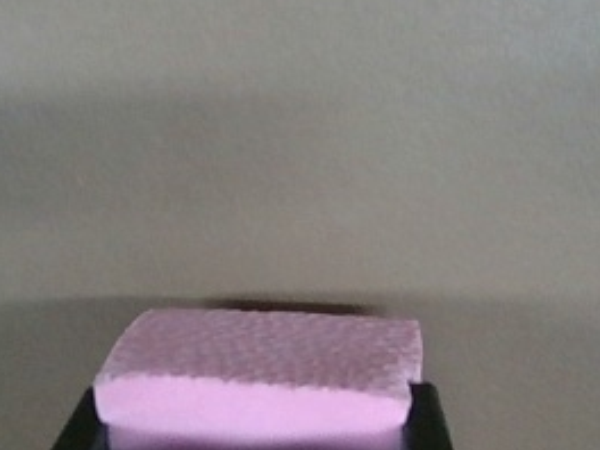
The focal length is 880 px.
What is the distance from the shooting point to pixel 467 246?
21.9 centimetres

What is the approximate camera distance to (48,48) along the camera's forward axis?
0.212 metres

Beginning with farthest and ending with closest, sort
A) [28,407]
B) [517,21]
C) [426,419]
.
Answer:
[28,407] → [517,21] → [426,419]

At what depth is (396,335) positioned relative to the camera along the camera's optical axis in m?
0.186

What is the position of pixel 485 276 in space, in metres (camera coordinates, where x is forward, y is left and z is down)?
(0.220, -0.046, 0.012)

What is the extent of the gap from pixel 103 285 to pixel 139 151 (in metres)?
0.035

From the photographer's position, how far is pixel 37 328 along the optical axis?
8.84 inches

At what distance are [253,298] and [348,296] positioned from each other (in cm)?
2.4

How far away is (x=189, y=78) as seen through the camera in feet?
0.697

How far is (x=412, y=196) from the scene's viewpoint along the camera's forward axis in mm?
217

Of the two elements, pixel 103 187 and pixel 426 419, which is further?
pixel 103 187

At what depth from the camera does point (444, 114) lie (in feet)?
0.698

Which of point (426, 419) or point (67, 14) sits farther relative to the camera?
point (67, 14)

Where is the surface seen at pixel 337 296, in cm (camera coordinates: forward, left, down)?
(22.2, -0.9, 1.7)

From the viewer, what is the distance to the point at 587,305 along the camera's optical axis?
221mm

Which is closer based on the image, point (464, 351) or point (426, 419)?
point (426, 419)

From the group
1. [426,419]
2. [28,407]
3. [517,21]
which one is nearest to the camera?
[426,419]

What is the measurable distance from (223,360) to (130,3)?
9.6 cm

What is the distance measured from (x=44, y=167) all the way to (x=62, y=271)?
0.026m

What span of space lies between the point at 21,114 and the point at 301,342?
9.4cm

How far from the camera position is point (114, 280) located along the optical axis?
22.2 centimetres

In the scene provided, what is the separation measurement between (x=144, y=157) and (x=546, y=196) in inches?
3.90

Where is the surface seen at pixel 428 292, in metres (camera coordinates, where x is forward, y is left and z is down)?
(0.221, -0.032, 0.016)
